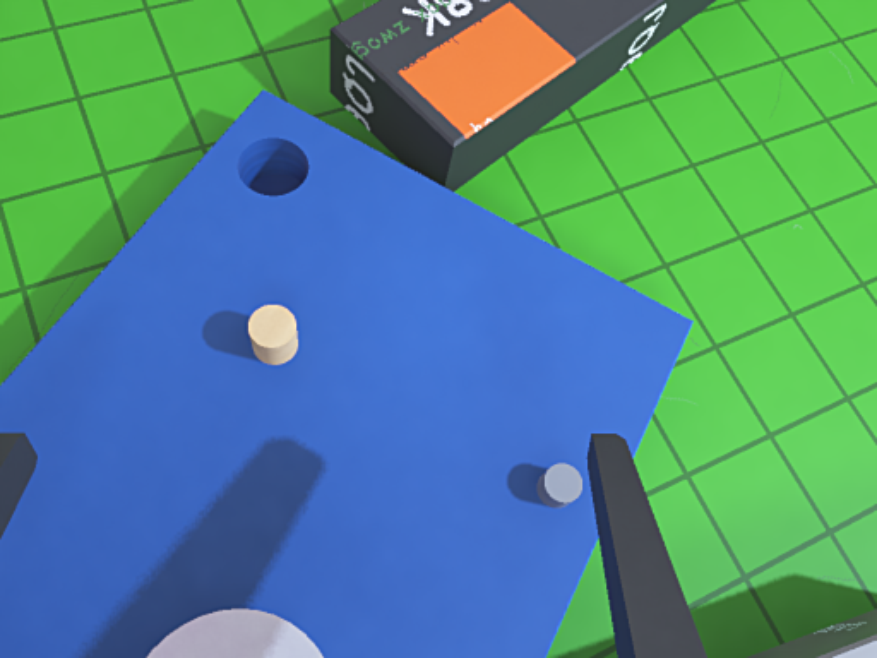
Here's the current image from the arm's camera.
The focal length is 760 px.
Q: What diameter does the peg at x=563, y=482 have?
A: 0.8 cm
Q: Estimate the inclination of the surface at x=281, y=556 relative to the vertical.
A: 90°
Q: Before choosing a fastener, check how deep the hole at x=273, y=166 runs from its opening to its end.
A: 1.5 cm
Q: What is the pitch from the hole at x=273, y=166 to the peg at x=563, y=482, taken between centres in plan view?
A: 10.2 cm
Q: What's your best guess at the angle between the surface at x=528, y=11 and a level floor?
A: 0°
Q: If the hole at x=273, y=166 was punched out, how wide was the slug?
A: 1.7 cm
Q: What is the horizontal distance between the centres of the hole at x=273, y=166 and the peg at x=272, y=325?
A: 4.7 cm
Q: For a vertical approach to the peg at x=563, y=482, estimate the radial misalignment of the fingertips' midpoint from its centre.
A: 5.1 cm
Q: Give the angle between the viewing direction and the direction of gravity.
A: 25°
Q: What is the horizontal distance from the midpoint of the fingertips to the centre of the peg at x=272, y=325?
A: 3.5 cm
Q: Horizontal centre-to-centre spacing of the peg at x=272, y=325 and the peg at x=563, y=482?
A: 6.9 cm
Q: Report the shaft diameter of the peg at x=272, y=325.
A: 1.0 cm
